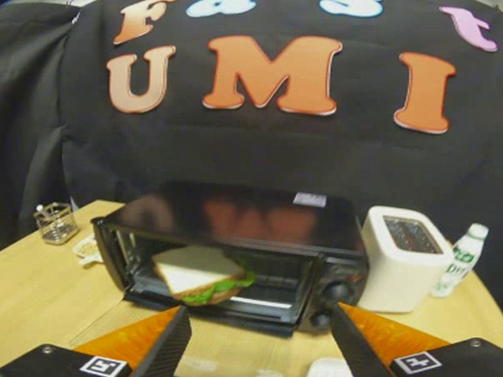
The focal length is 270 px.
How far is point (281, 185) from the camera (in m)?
0.791
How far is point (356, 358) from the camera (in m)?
0.106
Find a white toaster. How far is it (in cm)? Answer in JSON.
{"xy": [405, 256], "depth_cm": 34.2}
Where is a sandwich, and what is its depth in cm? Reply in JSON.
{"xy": [205, 276], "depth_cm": 38.0}
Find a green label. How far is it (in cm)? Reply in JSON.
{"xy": [463, 258], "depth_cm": 38.8}
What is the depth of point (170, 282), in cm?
36.4
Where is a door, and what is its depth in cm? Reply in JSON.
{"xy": [220, 369], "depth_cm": 32.5}
